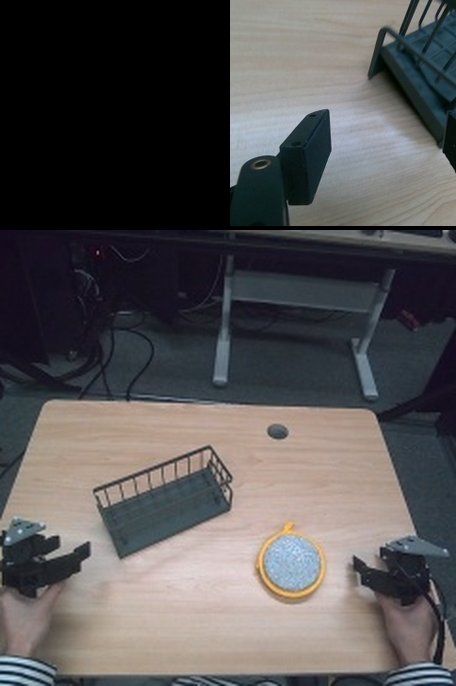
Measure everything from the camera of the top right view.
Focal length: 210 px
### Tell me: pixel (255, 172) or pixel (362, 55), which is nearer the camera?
Pixel (255, 172)

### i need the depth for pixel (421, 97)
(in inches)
6.3 inches

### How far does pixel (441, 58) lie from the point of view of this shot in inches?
7.1 inches

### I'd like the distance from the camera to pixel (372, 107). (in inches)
7.2 inches

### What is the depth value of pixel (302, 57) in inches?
8.1 inches

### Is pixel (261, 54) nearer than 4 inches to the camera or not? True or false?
False

